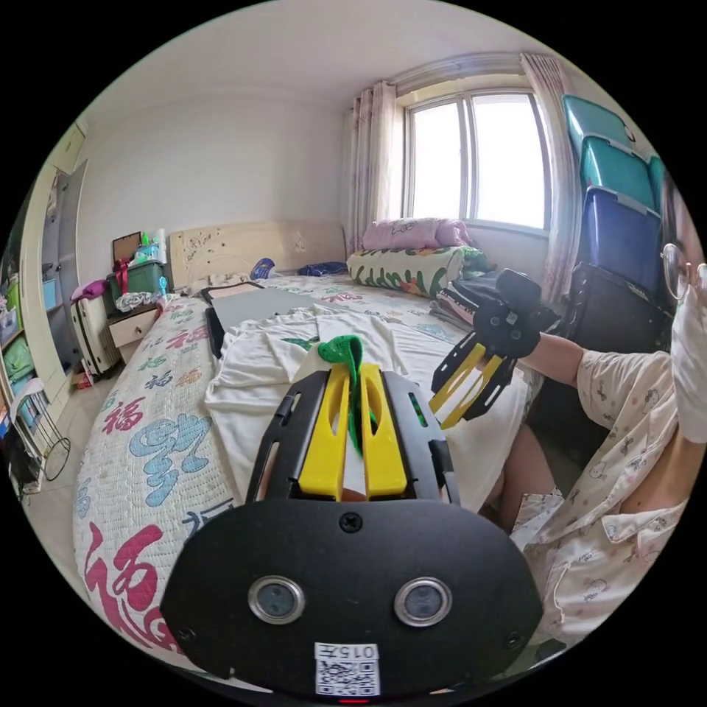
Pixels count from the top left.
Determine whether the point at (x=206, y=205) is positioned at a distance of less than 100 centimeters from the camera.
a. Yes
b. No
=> b
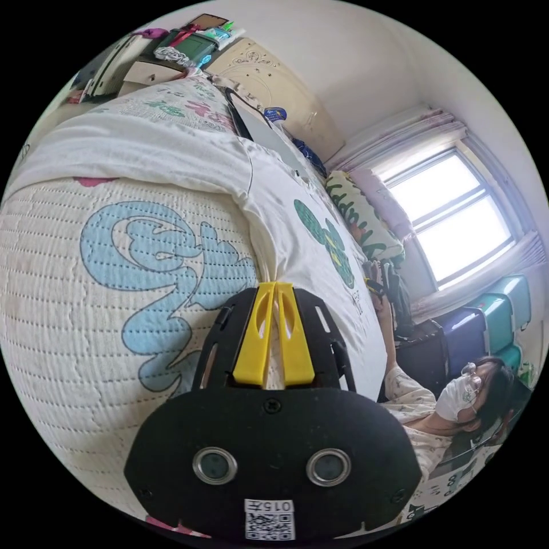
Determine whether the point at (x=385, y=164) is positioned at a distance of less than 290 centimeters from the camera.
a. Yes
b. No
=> a
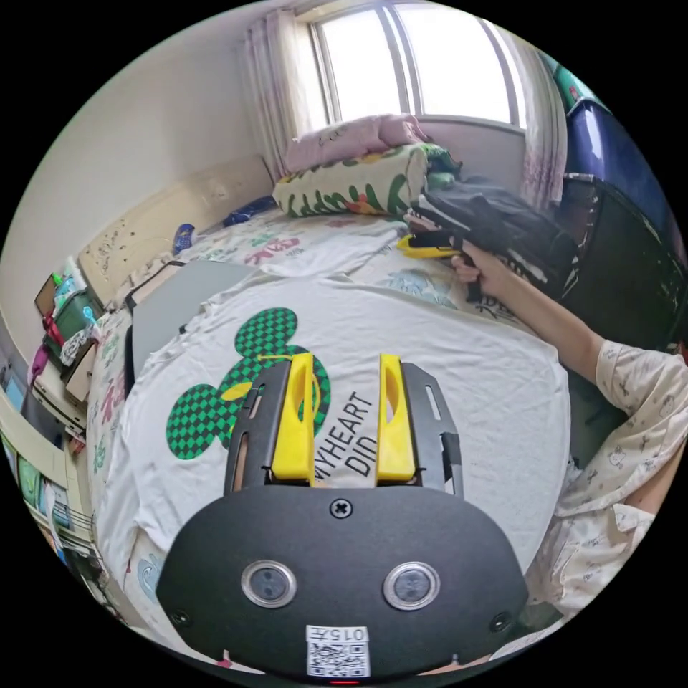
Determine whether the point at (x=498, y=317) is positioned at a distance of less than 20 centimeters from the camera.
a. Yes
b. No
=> b
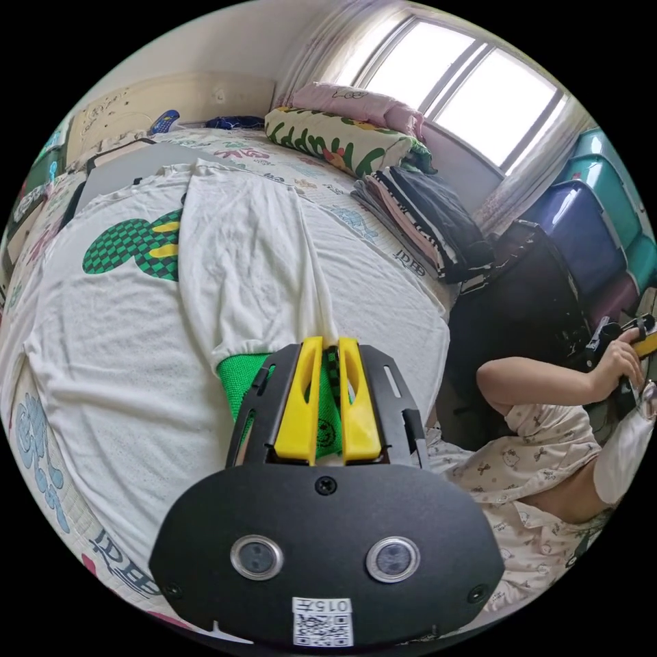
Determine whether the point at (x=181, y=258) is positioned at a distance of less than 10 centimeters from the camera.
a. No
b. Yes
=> a
